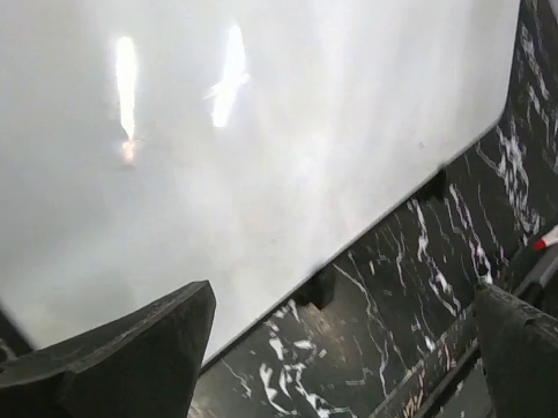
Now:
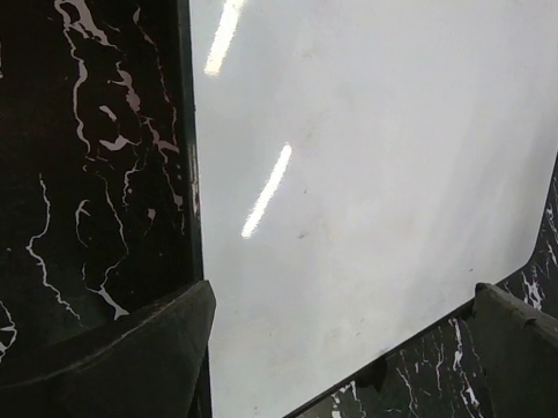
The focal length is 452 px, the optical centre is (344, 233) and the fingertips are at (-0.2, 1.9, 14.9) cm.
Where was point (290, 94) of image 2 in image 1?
out of view
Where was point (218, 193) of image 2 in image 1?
out of view
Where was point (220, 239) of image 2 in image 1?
out of view
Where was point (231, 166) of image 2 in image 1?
out of view
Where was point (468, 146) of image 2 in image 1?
out of view
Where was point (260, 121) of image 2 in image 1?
out of view
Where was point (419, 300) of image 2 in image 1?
[355, 198]
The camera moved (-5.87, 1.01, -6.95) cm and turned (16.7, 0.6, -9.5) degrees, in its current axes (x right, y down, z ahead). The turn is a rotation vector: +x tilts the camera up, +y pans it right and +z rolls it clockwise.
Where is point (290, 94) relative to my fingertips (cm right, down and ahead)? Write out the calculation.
Match in image 1: out of view, so can't triangulate
Depth ≈ 20.4 cm
Right of the camera = (x − centre x) × depth / focal length = (290 − 344) × 20.4 / 452 = -2.4 cm
Down from the camera = (y − centre y) × depth / focal length = (94 − 233) × 20.4 / 452 = -6.3 cm
Offset = (right, down, depth) − fingertips = (-2.4, -6.3, 20.4) − (-0.2, 1.9, 14.9) = (-2.2, -8.2, 5.5) cm
Between the fingers? no
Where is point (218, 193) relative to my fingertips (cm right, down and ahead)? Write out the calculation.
Match in image 1: out of view, so can't triangulate
Depth ≈ 19.4 cm
Right of the camera = (x − centre x) × depth / focal length = (218 − 344) × 19.4 / 452 = -5.4 cm
Down from the camera = (y − centre y) × depth / focal length = (193 − 233) × 19.4 / 452 = -1.7 cm
Offset = (right, down, depth) − fingertips = (-5.4, -1.7, 19.4) − (-0.2, 1.9, 14.9) = (-5.2, -3.6, 4.5) cm
Between the fingers? no
